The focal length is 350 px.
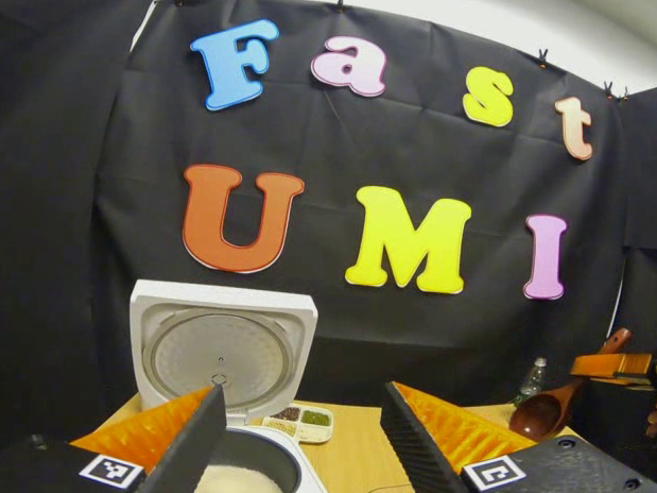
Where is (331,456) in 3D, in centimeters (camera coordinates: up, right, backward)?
(-43.9, 1.0, -51.4)

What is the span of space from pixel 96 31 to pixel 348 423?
1.270 m

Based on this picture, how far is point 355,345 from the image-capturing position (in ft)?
3.042

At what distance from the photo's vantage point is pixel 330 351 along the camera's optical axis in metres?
0.918

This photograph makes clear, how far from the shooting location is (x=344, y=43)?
0.908 m

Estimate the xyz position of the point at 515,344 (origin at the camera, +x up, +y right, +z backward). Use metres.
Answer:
(-0.376, 0.631, -0.976)

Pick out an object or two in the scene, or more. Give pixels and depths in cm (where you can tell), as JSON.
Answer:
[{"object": "small divided dish", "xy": [303, 419], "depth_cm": 61.8}, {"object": "wooden spoon", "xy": [541, 413]}]

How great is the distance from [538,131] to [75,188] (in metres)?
1.425

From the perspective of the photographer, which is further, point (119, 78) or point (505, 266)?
point (505, 266)

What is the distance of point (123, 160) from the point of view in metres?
0.829

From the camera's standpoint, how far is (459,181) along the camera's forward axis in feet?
3.152

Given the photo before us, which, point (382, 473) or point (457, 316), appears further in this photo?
point (457, 316)

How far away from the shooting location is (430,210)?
958 mm

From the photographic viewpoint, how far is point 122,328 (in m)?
0.876

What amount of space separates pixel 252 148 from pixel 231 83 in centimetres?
25.6

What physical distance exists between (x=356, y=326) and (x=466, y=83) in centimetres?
95.4

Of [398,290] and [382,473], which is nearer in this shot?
[382,473]

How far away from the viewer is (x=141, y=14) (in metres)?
0.690
